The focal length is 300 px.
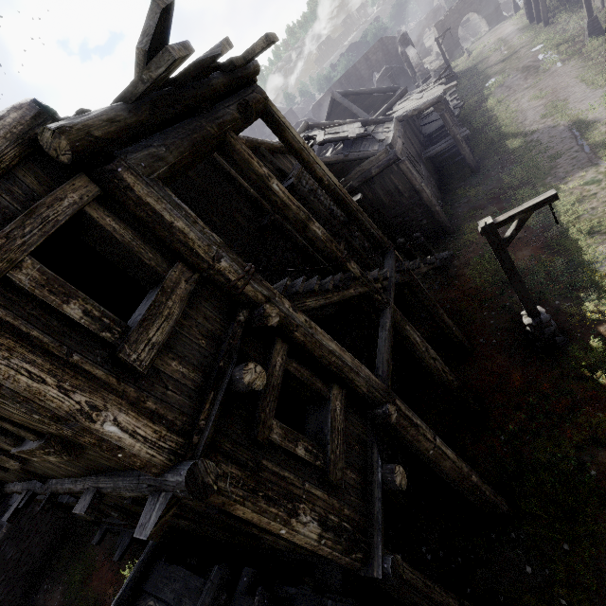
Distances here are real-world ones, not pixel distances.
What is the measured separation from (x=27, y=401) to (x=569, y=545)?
9.20 meters

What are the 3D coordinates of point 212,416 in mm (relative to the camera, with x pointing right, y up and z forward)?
(-878, -1098, 2941)

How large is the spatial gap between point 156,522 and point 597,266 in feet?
43.0

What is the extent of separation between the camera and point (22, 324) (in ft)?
7.78

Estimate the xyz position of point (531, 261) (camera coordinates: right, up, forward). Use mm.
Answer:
(8714, 1570, 11547)

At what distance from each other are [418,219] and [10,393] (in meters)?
16.7

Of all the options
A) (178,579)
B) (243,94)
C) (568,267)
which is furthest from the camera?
(568,267)

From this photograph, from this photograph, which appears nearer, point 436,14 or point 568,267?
point 568,267

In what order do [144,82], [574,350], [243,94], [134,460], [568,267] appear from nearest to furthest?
[134,460], [144,82], [243,94], [574,350], [568,267]

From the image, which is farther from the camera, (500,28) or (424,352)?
(500,28)

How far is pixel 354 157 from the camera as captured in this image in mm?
14859

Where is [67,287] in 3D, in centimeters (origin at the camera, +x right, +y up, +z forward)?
(-203, 13, 261)

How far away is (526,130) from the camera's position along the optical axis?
1725 centimetres

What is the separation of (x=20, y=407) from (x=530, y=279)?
45.0 ft

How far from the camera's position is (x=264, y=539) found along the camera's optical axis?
4.05m

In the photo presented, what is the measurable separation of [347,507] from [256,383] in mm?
2225

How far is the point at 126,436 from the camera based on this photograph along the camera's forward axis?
250cm

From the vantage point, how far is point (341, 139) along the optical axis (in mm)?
15164

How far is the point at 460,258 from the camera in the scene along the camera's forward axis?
1417cm

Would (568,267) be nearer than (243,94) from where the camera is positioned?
No

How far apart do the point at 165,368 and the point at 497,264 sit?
13.1m

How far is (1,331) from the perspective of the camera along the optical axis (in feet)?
7.34

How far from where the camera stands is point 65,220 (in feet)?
9.05
